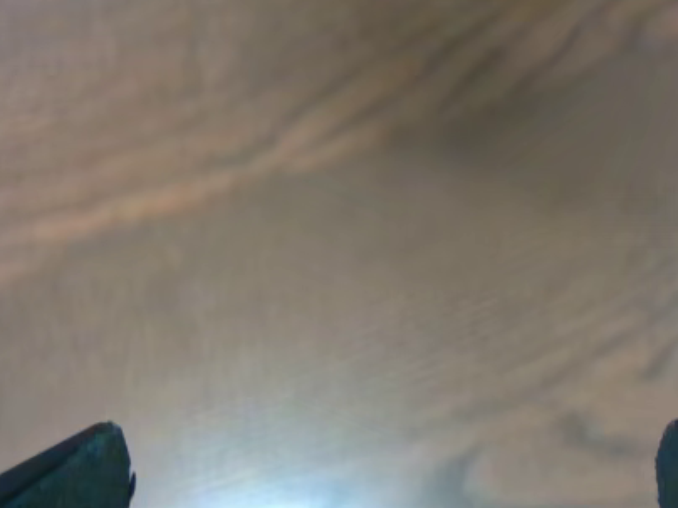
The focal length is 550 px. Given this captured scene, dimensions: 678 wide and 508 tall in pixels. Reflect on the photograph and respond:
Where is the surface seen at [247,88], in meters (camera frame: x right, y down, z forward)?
(-0.054, -0.100, 0.336)

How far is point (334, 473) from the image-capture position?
0.292 metres

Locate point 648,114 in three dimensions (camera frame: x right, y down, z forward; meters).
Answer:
(0.180, -0.081, 0.302)

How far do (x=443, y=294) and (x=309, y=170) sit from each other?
0.106 meters

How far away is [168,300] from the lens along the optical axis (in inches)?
12.60

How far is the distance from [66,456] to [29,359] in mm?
278

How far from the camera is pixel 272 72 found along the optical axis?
335 mm

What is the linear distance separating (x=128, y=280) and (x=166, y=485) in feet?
0.383

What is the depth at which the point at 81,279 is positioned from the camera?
0.329 meters

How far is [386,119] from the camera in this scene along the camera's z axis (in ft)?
1.054

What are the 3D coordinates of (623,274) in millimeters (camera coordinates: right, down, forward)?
(158, 11, 289)

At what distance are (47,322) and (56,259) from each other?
0.123ft

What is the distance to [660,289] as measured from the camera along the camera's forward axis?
285 mm

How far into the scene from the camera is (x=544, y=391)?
0.285 metres

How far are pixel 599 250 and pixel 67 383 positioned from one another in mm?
310

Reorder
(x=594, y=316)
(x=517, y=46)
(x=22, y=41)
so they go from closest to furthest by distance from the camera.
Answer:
(x=594, y=316)
(x=517, y=46)
(x=22, y=41)

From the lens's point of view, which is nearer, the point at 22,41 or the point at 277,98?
the point at 277,98

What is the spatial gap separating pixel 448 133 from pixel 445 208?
0.148 ft

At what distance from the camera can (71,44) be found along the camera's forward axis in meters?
0.356

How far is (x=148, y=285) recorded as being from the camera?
323mm

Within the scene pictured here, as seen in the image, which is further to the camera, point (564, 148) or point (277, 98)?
point (277, 98)

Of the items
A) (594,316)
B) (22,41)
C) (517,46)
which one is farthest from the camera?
(22,41)

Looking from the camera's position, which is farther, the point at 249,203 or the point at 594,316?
the point at 249,203
